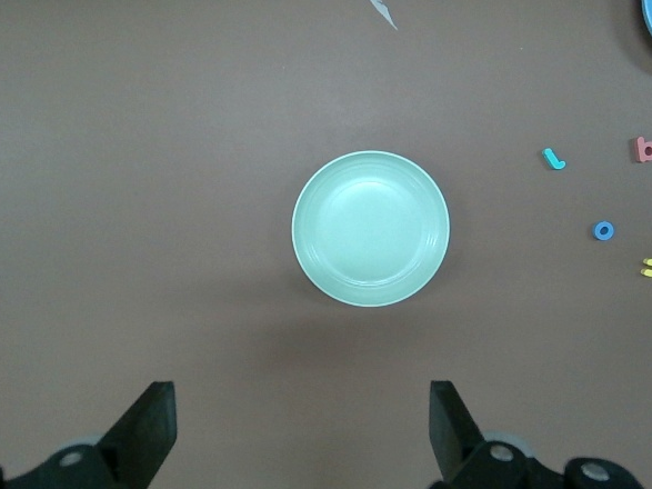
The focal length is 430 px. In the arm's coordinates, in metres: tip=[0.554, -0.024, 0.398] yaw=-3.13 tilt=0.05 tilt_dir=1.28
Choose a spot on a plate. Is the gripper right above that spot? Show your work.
Plate: at (370, 213)
Where the gripper would land: (328, 233)
Gap right in the picture ~ 0.055 m
Gap up in the picture ~ 0.023 m
Picture right, in the arm's axes = (cos(yaw), sin(yaw)) = (cos(-3.13), sin(-3.13)) = (-1.000, -0.012)
Picture up, in the arm's axes = (-sin(yaw), cos(yaw)) = (0.012, -1.000)
Move = gap right * picture right + gap up * picture up = 0.055 * (-1.000, -0.012) + 0.023 * (0.012, -1.000) = (-0.055, -0.024) m
Goal = tip + move = (0.554, -0.024) + (-0.055, -0.024) = (0.499, -0.048) m
Distance to move = sqrt((-0.055)**2 + (-0.024)**2) = 0.060 m
Lined up (within 0.02 m)? 0.060 >= 0.02, so no
